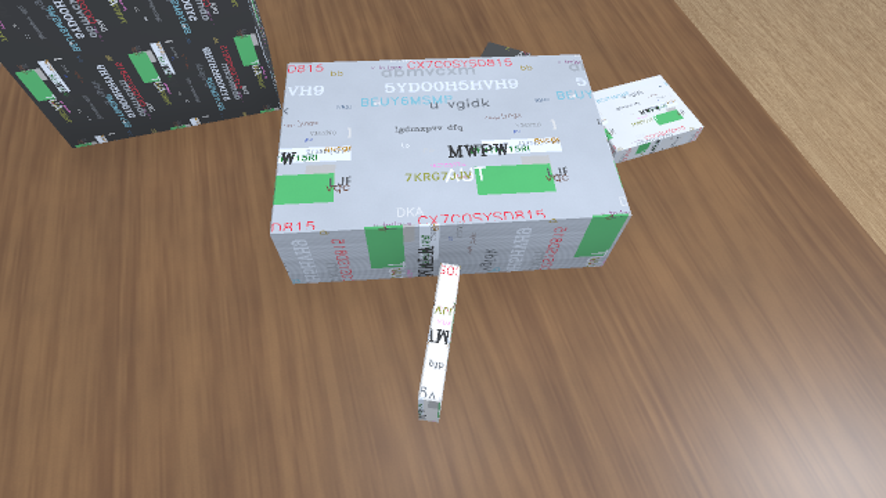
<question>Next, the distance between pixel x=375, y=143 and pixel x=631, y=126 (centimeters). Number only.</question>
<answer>17.2</answer>
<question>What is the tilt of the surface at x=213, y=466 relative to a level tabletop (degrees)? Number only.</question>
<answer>0</answer>
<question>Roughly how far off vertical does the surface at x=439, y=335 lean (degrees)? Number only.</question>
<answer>90</answer>
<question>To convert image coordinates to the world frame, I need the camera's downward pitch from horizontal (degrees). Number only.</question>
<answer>59</answer>
